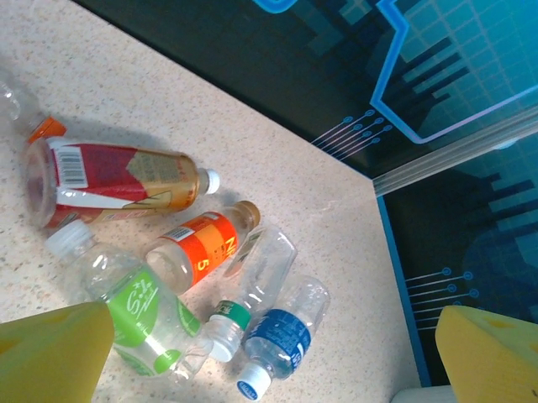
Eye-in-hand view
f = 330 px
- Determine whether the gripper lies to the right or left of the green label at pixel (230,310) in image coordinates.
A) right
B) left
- A
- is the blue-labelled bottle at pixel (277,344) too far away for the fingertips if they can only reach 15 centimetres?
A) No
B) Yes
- B
